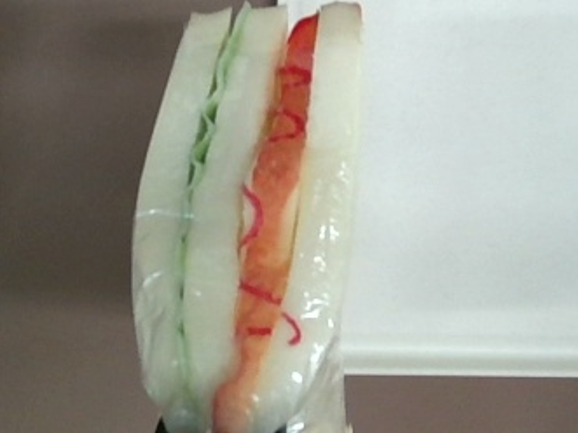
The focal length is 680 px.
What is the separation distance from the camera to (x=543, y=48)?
0.314 m

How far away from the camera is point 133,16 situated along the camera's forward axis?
0.310 meters

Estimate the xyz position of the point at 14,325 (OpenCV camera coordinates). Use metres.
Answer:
(-0.148, 0.058, 0.378)

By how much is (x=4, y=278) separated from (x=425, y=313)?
22.5 cm

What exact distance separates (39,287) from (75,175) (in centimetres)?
6.8

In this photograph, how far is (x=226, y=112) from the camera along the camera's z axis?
0.540ft

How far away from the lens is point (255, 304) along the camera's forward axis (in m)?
0.139

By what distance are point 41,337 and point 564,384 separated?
29.8 centimetres

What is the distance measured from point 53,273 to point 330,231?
0.835 ft

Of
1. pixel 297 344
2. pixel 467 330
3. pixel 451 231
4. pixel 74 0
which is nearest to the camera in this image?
pixel 297 344

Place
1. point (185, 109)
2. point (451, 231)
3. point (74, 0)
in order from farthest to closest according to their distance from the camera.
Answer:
point (451, 231)
point (74, 0)
point (185, 109)

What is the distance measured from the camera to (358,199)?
34.5 centimetres

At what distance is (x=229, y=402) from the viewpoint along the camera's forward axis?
5.13 inches

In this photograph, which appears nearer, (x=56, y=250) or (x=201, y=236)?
(x=201, y=236)

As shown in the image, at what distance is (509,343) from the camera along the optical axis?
38.2cm

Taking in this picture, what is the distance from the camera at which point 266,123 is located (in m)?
0.162

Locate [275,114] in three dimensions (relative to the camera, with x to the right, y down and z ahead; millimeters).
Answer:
(-3, -25, 163)

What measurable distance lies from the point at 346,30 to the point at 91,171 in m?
0.204

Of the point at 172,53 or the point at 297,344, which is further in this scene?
the point at 172,53

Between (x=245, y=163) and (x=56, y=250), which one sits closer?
(x=245, y=163)

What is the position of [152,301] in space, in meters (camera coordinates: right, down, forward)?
(-0.028, 0.018, 0.145)

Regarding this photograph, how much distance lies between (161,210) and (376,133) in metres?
0.194

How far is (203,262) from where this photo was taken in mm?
145
